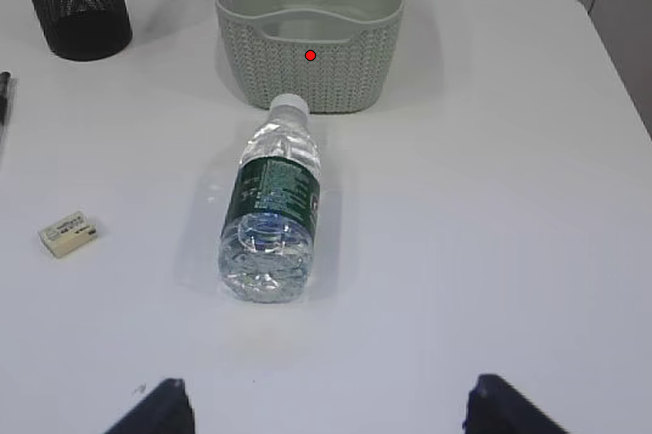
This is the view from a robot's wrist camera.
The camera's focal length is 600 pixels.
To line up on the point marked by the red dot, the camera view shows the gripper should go up.
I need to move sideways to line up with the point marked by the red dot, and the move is 0.6 centimeters to the left.
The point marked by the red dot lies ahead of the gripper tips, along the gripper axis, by 39.5 centimeters.
